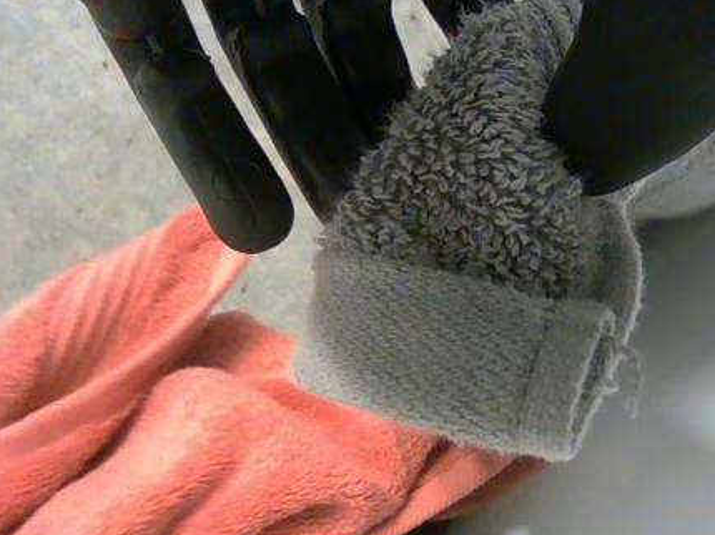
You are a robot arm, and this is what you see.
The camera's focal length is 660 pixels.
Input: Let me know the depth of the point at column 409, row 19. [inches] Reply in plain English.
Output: The point at column 409, row 19 sits 25.1in from the camera.
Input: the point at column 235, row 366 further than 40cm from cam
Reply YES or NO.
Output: NO.
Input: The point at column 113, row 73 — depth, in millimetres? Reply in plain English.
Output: From the lens, the point at column 113, row 73 is about 579mm away.
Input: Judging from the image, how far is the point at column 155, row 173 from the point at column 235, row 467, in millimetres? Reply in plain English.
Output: Straight-line distance, the point at column 155, row 173 to the point at column 235, row 467: 424mm.
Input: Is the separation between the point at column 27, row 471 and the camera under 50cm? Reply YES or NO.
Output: YES.
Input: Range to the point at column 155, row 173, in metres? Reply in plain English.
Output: In camera coordinates, the point at column 155, row 173 has a depth of 0.597m.
